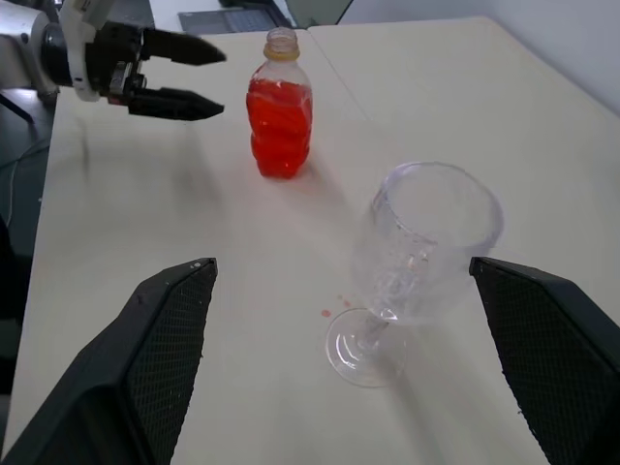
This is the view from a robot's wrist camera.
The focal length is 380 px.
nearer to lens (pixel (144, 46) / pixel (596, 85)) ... Pixel (144, 46).
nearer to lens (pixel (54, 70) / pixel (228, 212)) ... Pixel (54, 70).
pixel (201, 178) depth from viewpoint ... 41.7 cm.
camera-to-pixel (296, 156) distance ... 40.2 cm.
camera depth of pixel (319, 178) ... 43.7 cm.
